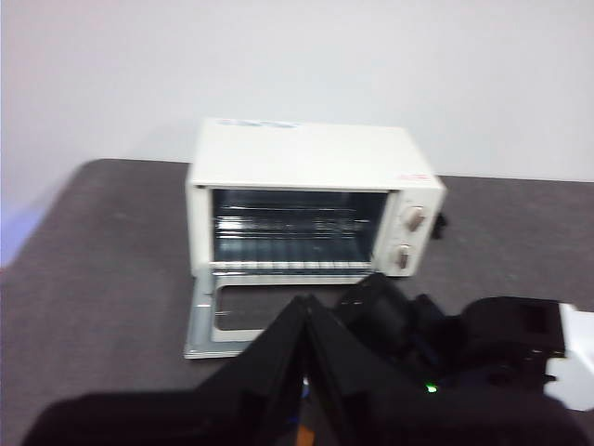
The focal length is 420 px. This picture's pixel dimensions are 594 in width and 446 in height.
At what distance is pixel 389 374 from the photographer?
0.084 metres

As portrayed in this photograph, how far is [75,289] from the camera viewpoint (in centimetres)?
65.2

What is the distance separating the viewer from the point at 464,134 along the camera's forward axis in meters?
1.006

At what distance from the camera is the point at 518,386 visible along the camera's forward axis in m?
0.281

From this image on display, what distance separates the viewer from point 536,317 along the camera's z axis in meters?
0.288

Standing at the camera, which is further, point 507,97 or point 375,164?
point 507,97

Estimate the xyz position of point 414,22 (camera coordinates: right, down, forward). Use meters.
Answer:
(0.221, -0.402, 0.847)

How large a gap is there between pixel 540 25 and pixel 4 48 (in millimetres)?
1064

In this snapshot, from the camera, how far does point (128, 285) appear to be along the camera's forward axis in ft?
2.195

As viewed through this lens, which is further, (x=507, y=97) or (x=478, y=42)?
(x=507, y=97)

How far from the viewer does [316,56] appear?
2.865ft

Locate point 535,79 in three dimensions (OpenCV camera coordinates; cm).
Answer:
(51.1, -31.7, 93.2)

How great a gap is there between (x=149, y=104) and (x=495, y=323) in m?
0.833

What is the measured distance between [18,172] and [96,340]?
1.918 ft

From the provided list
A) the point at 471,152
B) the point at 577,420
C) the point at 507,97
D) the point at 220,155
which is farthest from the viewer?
the point at 471,152

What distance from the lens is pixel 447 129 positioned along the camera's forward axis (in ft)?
3.267

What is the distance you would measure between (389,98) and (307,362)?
2.960 feet
